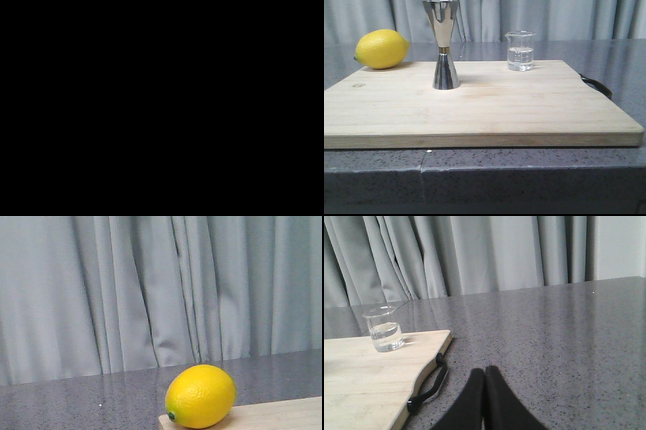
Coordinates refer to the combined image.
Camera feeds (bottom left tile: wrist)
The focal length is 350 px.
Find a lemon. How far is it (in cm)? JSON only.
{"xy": [201, 397], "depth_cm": 35.8}
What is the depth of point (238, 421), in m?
0.40
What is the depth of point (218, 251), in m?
0.73
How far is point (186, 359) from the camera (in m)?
0.76
